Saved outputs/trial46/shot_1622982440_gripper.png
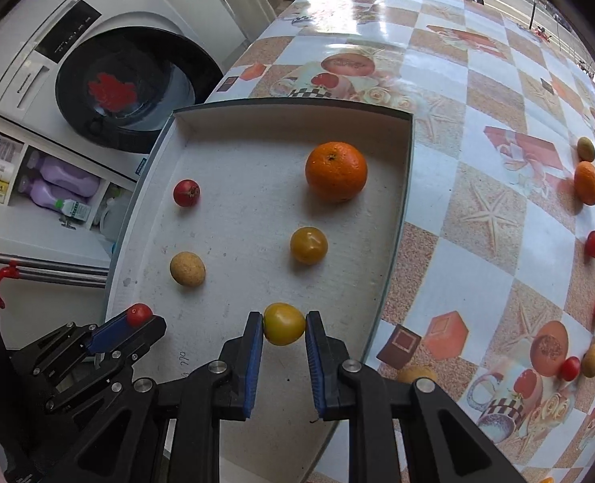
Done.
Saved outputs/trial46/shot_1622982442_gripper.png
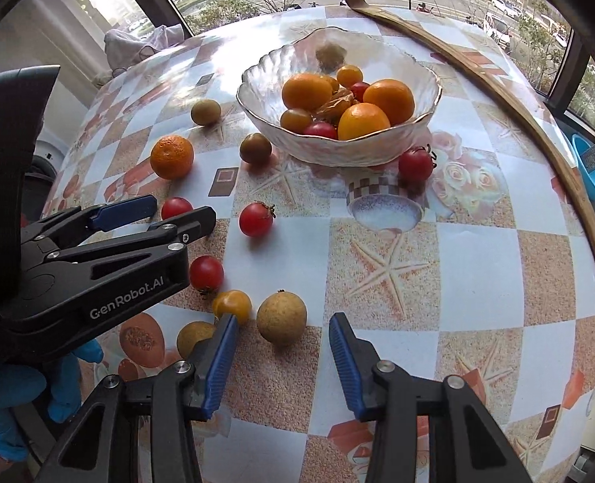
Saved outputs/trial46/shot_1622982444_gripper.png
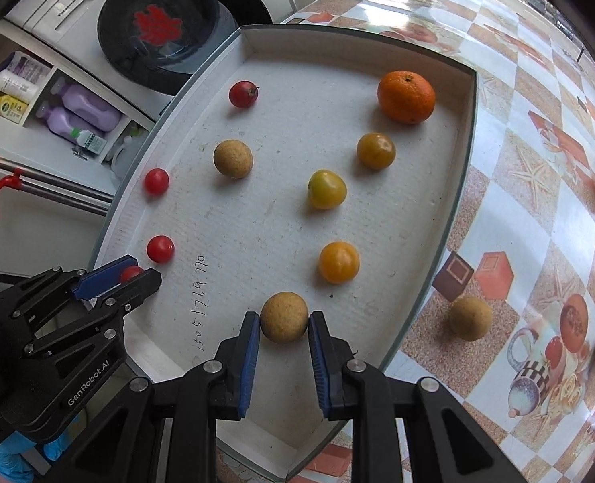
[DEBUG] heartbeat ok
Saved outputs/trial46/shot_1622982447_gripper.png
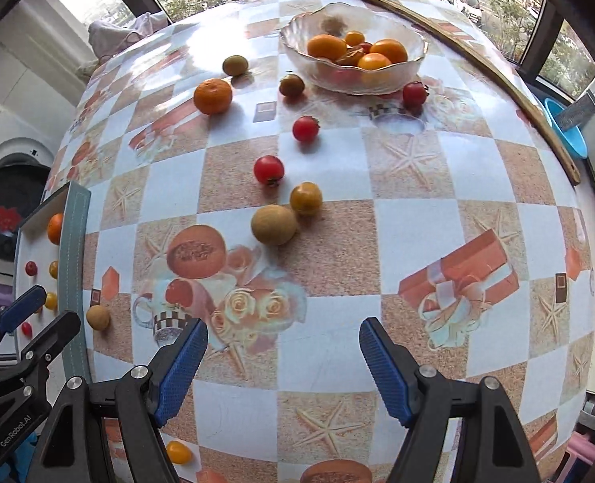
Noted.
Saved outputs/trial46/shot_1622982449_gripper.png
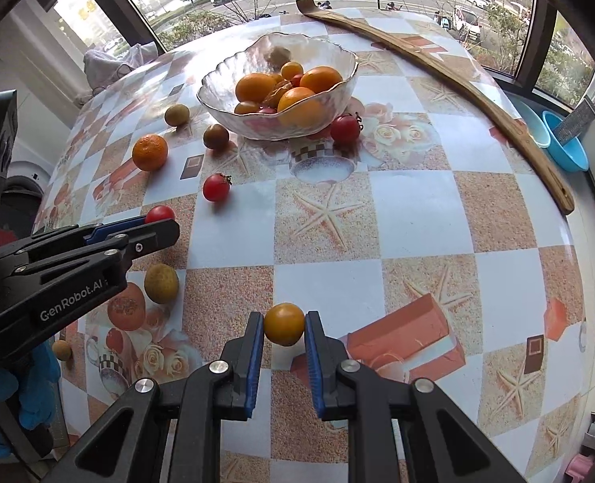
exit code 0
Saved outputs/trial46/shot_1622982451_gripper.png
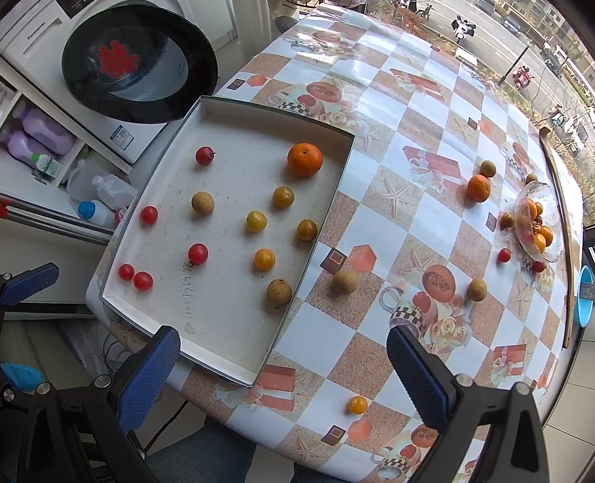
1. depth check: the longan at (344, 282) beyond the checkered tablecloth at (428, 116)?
No
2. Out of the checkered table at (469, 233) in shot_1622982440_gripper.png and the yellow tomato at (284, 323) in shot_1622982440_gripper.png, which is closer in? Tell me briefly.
The yellow tomato is in front.
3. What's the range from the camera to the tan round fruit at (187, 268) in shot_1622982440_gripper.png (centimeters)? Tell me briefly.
Approximately 15.7 centimeters.
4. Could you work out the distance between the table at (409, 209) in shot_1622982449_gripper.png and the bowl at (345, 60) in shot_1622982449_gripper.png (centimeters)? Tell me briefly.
Best guess: 13.0 centimeters.
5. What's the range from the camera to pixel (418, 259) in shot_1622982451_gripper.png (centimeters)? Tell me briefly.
Roughly 26.3 centimeters from the viewpoint.
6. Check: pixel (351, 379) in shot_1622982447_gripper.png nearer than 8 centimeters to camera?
No
